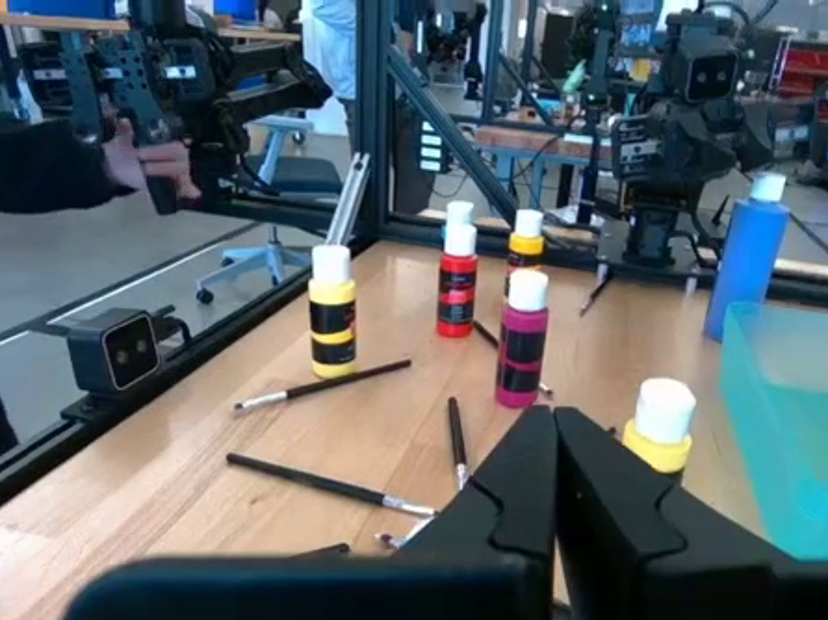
Measured horizontally, which is nearer the left border of the photo: the tall pink bottle at pixel <526, 312> or the yellow bottle at pixel <331, 284>? -> the yellow bottle
Tap the tall pink bottle at pixel <526, 312> on its side farthest from the yellow bottle at pixel <331, 284>. Does it scoot right or left as the camera sees it? -> left
